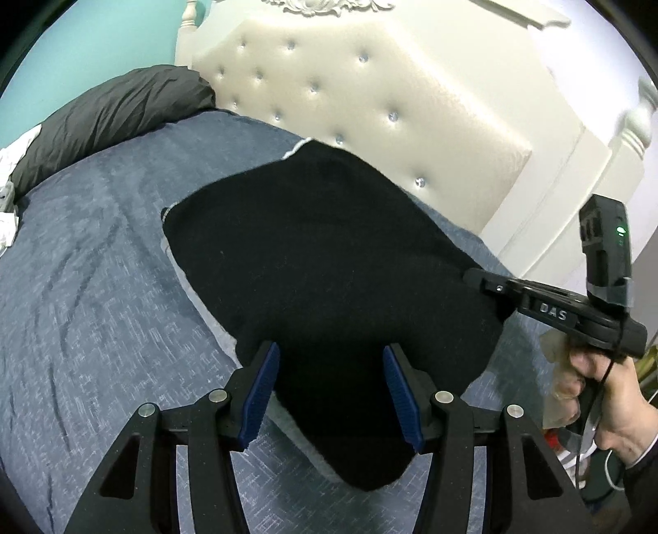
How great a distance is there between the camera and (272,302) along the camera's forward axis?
14.1cm

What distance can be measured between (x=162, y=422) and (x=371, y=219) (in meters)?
0.21

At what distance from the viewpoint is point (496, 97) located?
0.26m

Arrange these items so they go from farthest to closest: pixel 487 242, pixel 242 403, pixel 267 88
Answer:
pixel 267 88 → pixel 487 242 → pixel 242 403

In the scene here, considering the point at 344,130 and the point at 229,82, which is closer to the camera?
the point at 344,130

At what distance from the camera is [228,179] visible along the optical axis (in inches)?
9.06

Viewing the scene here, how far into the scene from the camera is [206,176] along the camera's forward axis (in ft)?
1.33

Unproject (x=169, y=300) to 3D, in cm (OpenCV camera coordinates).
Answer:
(-19.1, 2.4, 25.7)

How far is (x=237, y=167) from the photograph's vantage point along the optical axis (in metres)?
0.43

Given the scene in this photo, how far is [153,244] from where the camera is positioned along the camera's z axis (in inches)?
11.83

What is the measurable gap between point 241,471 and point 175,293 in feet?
0.69

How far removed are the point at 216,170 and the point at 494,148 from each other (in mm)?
503

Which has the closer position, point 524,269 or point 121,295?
point 121,295

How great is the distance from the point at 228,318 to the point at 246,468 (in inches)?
5.55

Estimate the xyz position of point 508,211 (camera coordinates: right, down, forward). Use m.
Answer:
(0.328, -0.127, 0.368)

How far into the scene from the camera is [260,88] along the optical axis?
50.7cm

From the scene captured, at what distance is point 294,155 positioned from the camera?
0.872 feet

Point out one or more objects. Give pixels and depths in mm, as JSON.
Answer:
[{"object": "headboard", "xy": [370, 95], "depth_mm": 386}]
